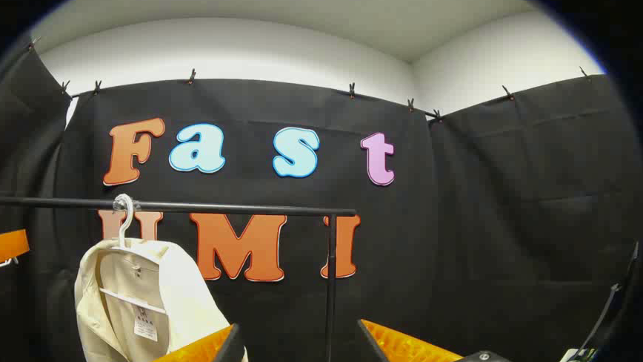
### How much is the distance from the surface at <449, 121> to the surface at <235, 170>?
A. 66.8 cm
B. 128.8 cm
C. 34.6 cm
B

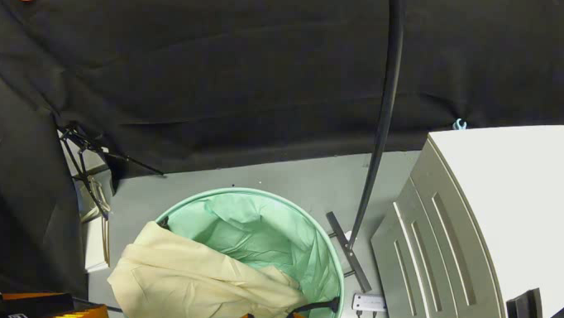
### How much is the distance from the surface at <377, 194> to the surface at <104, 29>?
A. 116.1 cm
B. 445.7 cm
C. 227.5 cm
A

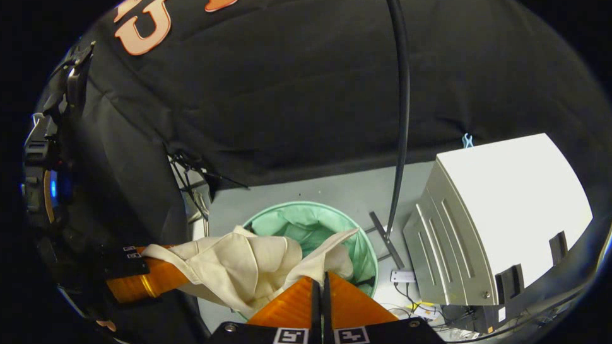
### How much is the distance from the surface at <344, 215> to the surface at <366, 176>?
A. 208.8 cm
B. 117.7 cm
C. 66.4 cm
C

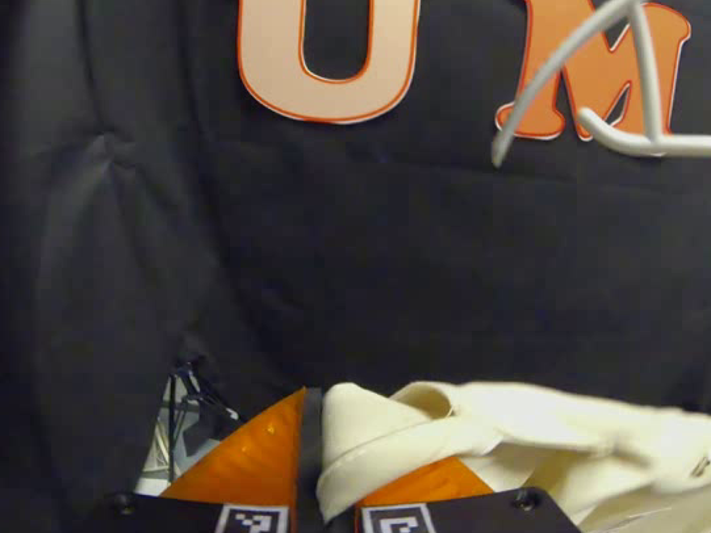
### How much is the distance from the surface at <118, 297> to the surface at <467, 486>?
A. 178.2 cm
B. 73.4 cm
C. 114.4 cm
B

